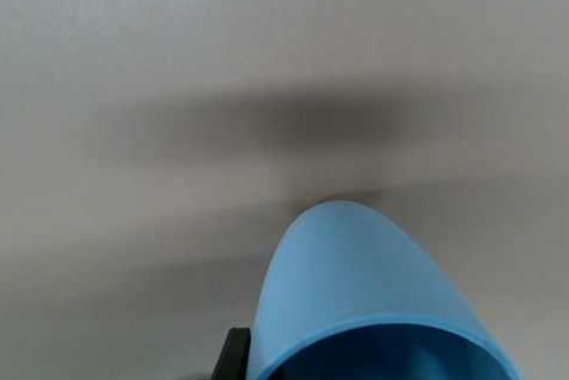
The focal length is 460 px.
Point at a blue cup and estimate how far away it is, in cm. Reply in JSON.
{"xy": [361, 314], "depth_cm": 10.9}
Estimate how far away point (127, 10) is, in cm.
19.2
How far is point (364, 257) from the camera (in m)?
0.140
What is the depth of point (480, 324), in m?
0.119
